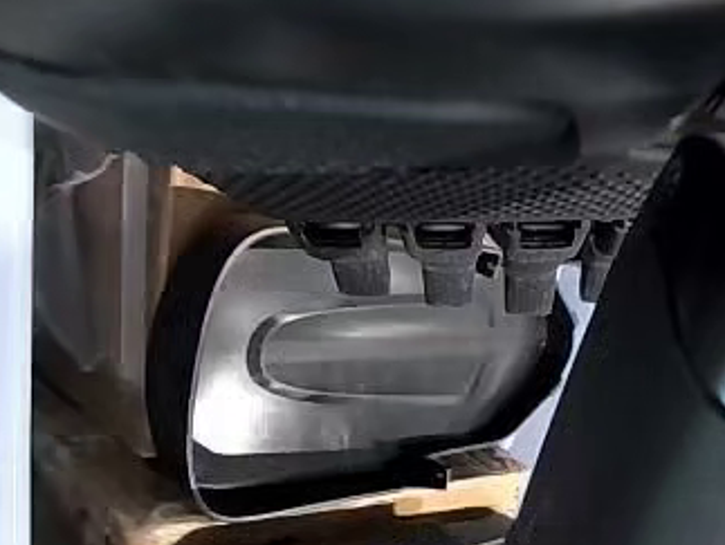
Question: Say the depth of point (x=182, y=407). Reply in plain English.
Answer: Relative to the camera, point (x=182, y=407) sits at a depth of 31.3 cm.

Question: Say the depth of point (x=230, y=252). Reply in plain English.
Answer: Relative to the camera, point (x=230, y=252) sits at a depth of 31.2 cm.

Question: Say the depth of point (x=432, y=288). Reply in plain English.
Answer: Relative to the camera, point (x=432, y=288) sits at a depth of 16.4 cm.

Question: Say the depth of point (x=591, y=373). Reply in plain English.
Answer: Relative to the camera, point (x=591, y=373) sits at a depth of 6.0 cm.

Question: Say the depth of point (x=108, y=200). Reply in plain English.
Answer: Relative to the camera, point (x=108, y=200) sits at a depth of 34.8 cm.

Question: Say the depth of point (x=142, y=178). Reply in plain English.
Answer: Relative to the camera, point (x=142, y=178) sits at a depth of 32.9 cm.

